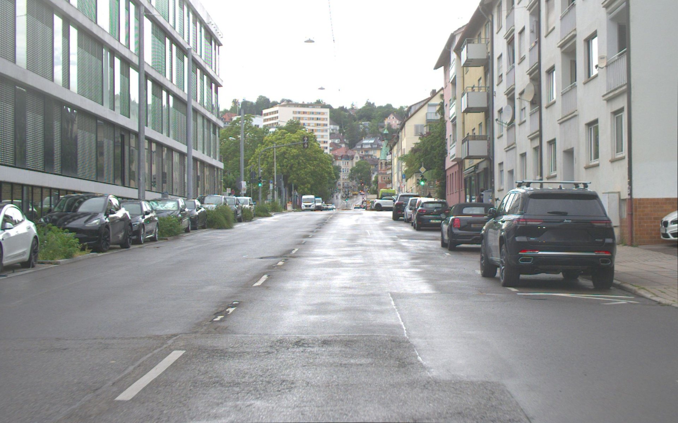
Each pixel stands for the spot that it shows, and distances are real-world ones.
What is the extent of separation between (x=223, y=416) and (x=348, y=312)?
27.2 feet

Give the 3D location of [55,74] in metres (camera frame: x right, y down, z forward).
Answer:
(-10.98, -5.17, 47.27)

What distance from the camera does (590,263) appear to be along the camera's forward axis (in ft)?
67.7

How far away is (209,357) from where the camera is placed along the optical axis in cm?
1241

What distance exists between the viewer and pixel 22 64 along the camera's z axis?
4147 centimetres

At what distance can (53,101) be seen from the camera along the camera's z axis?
46780mm

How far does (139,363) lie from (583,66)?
34275 millimetres

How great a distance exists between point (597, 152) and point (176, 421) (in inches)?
1261

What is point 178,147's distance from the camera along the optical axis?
255 feet

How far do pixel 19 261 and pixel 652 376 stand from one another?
16319 millimetres

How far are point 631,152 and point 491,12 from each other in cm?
3382

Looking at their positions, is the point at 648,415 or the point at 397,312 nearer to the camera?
the point at 648,415

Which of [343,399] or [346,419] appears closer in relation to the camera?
[346,419]

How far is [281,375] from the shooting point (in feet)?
36.8

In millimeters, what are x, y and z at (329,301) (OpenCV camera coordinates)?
(-114, 1503, 19443)

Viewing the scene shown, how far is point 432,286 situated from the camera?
885 inches

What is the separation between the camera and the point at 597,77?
129ft

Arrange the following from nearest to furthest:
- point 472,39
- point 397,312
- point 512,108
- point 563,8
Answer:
point 397,312 < point 563,8 < point 512,108 < point 472,39

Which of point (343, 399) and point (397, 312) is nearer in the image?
point (343, 399)

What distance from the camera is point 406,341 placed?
45.8ft

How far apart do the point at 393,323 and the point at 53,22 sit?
34532mm

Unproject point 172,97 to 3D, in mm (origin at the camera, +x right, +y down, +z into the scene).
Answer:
(-10160, -6732, 74751)

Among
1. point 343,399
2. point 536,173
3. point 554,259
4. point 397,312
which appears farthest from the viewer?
point 536,173
